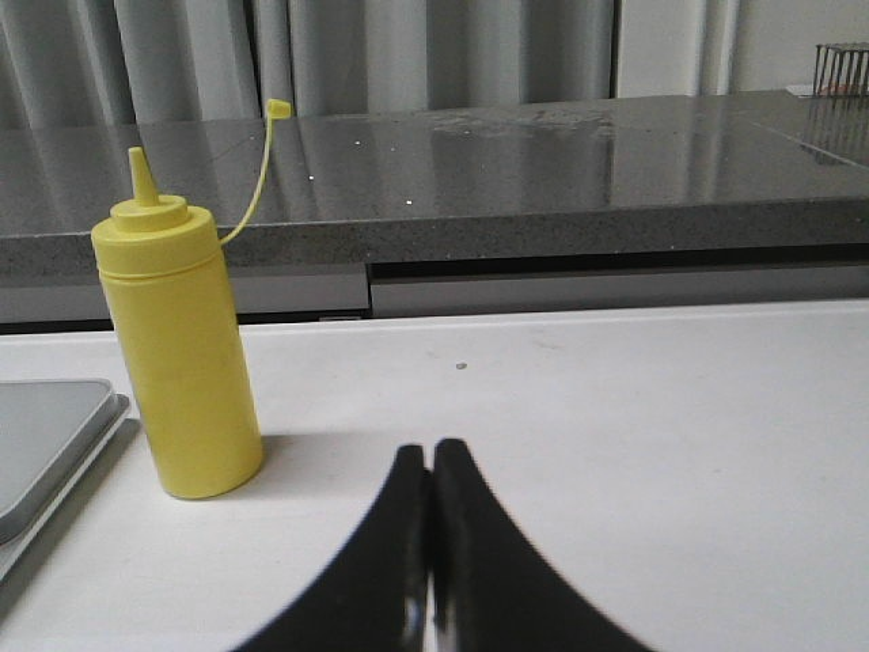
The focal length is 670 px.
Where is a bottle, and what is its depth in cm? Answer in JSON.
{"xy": [164, 279], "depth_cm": 33.7}
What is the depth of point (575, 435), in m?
0.43
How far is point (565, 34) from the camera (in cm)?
111.7
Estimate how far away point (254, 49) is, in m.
1.13
